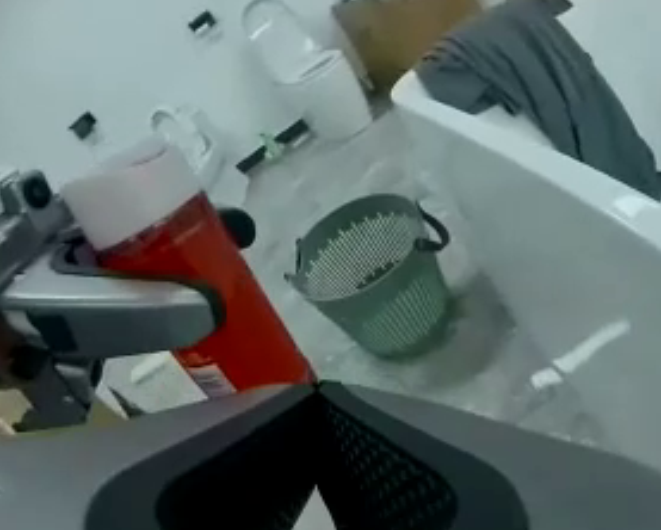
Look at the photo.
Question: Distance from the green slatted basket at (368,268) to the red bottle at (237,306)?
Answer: distance from the red bottle at (237,306) to the green slatted basket at (368,268) is roughly 87.5 cm

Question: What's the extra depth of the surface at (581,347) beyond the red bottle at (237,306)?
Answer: The depth of the surface at (581,347) exceeds that of the red bottle at (237,306) by 28.4 cm.

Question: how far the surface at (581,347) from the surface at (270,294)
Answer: The Euclidean distance from the surface at (581,347) to the surface at (270,294) measures 111.3 cm.

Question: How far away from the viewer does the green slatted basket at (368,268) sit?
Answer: The range from the camera to the green slatted basket at (368,268) is 103.1 cm.

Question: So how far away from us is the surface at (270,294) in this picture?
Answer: The surface at (270,294) lies at roughly 140.1 cm from the camera.

